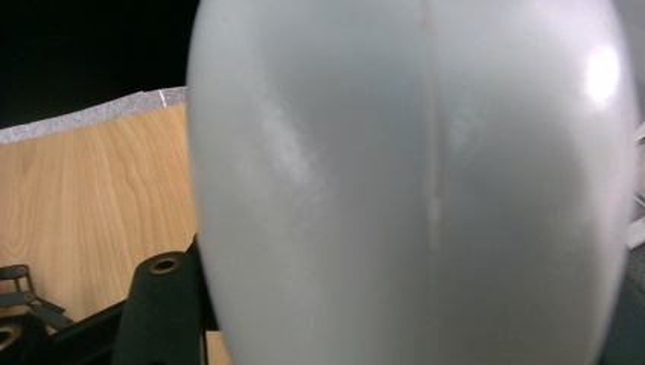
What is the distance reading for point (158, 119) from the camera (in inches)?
18.44

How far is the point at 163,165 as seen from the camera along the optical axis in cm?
41.5

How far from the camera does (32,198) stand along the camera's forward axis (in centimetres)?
37.3

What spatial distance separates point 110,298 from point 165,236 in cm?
7.5

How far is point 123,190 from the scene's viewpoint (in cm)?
38.8

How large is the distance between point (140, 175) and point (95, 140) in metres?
0.099

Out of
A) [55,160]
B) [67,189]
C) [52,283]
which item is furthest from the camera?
[55,160]

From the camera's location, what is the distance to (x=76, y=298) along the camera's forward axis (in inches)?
12.09

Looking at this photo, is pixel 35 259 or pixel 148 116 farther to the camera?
pixel 148 116

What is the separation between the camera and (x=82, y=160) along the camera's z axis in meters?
0.413

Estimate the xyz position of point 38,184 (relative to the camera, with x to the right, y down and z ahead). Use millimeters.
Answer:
(-333, 3, 386)

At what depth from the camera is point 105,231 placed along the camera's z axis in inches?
13.86

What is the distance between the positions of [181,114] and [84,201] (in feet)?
0.560

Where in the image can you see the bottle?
(414,189)

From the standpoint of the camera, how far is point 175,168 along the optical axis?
1.359 ft

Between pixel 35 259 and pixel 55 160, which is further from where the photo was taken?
pixel 55 160

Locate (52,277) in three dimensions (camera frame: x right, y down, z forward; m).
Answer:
(-0.261, 0.093, 0.318)

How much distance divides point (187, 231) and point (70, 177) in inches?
6.81
